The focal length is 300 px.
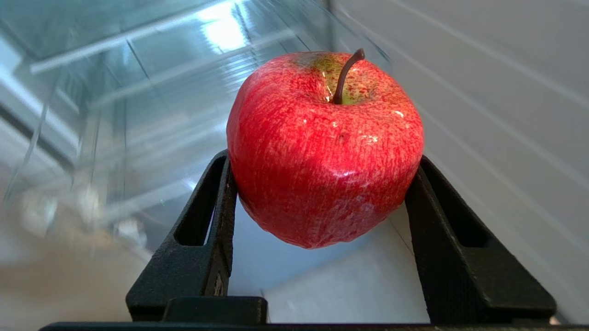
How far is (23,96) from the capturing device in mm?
464

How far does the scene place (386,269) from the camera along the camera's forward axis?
1.117 metres

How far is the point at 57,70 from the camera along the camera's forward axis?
1.529ft

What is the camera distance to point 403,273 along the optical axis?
1097mm

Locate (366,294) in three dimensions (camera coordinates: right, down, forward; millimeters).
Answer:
(268, 487, 1075)

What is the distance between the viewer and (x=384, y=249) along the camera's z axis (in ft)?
3.820

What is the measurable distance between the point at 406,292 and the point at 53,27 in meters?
1.187

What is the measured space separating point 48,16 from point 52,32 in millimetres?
22

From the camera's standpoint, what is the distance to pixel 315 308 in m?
1.078

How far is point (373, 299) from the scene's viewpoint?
1.060 metres

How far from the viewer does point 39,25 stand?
0.421m

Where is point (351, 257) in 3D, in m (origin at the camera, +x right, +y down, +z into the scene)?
(0.230, 0.377, 1.170)

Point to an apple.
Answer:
(325, 159)
